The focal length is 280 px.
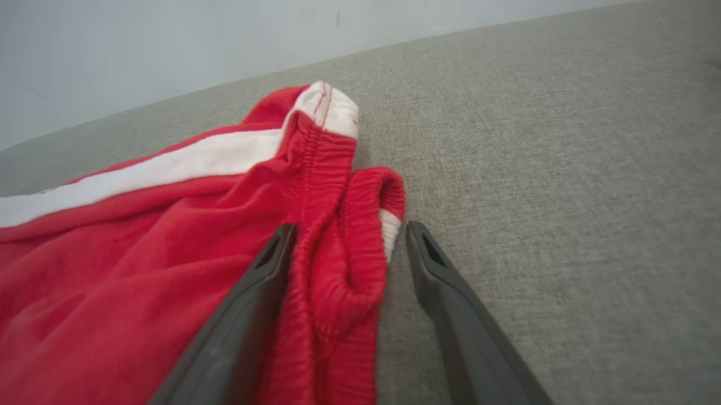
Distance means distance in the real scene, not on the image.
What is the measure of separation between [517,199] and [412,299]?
54 millimetres

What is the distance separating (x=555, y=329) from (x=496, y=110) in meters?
0.104

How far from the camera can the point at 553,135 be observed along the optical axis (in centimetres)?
11.7

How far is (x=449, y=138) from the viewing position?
0.130 m

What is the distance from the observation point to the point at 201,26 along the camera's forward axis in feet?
1.273

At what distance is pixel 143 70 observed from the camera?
1.426ft

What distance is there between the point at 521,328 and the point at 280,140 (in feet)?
0.332

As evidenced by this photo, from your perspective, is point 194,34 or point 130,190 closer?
point 130,190

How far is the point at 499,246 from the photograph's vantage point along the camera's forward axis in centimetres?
9.0

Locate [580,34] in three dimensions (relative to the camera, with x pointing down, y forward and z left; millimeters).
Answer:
(-118, 186, -156)

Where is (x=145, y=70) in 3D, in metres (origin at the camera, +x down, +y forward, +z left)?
(-0.212, 0.435, 0.345)

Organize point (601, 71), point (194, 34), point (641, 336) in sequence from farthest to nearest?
1. point (194, 34)
2. point (601, 71)
3. point (641, 336)

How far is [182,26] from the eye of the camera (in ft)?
1.273

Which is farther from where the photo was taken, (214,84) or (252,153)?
(214,84)

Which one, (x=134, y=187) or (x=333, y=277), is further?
(x=134, y=187)

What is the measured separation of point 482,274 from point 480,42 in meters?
0.197

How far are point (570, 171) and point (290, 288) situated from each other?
0.358 feet

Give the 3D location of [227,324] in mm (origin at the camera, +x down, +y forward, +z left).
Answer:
(29, 64, 31)

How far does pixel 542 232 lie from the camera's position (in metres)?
0.090

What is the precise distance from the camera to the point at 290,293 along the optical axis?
0.081 meters

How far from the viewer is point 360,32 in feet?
1.277

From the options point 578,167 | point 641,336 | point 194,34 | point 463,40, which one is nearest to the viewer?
point 641,336

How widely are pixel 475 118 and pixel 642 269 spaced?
0.089m
